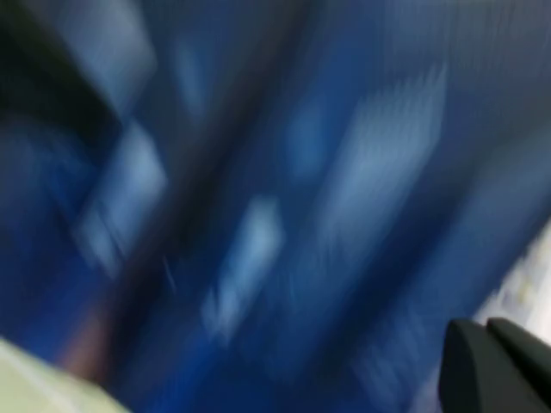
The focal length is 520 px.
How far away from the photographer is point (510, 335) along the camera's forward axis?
0.105 metres

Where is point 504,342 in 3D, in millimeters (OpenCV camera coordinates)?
(44, 24, 102)

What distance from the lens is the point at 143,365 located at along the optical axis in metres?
0.299

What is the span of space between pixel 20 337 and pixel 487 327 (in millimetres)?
278

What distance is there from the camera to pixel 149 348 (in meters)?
0.301

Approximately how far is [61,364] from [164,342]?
60 mm

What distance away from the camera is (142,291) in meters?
0.307

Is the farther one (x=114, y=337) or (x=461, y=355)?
(x=114, y=337)

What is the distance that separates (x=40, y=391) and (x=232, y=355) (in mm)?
112

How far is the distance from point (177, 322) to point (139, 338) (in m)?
0.023

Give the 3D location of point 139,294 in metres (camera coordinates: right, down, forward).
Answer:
(-0.079, 0.045, 0.307)

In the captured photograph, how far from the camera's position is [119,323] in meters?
0.304

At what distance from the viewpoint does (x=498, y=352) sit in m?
0.098

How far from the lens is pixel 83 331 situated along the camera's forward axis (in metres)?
0.304

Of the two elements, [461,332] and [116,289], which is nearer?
[461,332]

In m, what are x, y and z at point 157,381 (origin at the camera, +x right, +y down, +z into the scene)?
(-0.066, 0.093, 0.297)

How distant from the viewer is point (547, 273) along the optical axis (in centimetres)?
30.3

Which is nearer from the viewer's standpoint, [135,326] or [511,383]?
[511,383]

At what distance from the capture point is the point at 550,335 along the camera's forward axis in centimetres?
29.5

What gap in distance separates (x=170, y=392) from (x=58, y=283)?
0.092m

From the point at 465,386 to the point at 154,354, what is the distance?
0.231 meters
